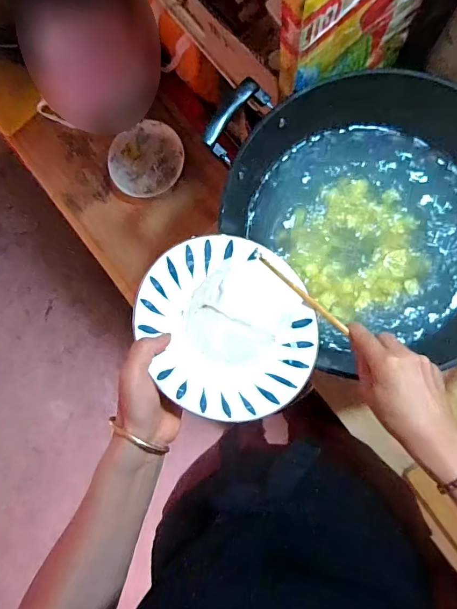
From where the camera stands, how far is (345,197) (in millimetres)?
569

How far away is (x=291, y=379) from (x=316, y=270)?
7.92 inches

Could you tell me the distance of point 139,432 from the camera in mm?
353

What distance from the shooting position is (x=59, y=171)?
40.36 inches

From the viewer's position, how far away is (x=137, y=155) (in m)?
0.960

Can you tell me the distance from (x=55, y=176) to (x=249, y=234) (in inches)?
27.57

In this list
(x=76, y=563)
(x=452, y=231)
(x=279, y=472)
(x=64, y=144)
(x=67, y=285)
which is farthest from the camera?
(x=67, y=285)

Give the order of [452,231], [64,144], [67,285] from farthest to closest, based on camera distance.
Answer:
[67,285] > [64,144] > [452,231]

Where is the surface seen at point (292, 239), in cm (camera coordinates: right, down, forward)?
(9.2, -9.3, 57.1)

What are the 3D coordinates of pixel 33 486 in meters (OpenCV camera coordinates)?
(-0.799, 0.743, 1.603)

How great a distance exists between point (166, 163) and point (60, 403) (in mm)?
1127

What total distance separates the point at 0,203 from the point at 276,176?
5.187ft

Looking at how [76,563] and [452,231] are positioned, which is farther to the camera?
[452,231]

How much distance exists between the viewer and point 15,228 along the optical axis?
1.601 meters

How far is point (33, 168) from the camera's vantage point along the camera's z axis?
103.4 centimetres

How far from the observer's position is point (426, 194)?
55.9cm

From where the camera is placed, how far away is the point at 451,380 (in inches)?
26.04

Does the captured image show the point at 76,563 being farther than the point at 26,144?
No

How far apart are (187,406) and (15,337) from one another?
1.494 m

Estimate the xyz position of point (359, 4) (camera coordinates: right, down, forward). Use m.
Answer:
(0.142, -0.325, 0.435)

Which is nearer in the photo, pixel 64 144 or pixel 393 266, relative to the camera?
pixel 393 266

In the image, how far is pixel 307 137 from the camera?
0.579 meters

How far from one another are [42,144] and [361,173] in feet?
2.805
